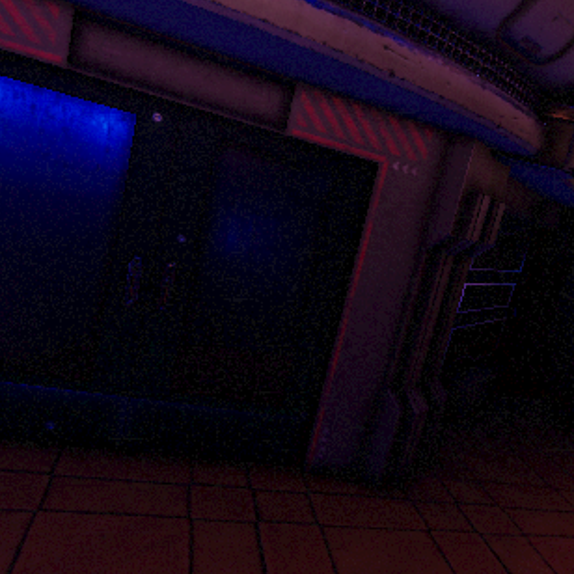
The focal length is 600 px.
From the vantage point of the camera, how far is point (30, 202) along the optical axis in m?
4.44

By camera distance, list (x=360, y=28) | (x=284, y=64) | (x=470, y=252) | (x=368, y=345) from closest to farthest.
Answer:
(x=360, y=28), (x=284, y=64), (x=368, y=345), (x=470, y=252)

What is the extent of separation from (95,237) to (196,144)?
3.11 feet

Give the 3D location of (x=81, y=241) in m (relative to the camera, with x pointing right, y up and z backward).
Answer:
(-1.34, 0.28, -4.52)

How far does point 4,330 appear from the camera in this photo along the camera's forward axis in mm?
4589

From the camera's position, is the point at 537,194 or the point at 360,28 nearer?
the point at 360,28

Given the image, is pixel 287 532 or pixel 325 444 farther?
pixel 325 444

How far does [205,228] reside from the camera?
4.59 meters

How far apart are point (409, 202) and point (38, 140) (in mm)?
2528

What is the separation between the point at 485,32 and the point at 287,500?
137 inches

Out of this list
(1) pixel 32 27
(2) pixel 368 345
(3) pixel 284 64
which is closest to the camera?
(3) pixel 284 64

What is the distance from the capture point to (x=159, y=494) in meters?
4.28

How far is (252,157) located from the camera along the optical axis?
14.8 feet

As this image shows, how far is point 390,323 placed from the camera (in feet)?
15.7

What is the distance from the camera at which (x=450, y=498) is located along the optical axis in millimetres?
4924

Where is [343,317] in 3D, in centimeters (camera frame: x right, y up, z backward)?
(49, -26, -473)

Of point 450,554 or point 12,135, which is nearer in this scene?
point 450,554

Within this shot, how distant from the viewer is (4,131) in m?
4.34

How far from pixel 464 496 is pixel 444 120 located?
3.21 meters

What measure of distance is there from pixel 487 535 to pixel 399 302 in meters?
2.01

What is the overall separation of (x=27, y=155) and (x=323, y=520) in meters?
3.16

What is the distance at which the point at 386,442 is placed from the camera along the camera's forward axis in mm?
4865

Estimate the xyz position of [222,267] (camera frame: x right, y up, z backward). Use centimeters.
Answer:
(-42, 13, -466)
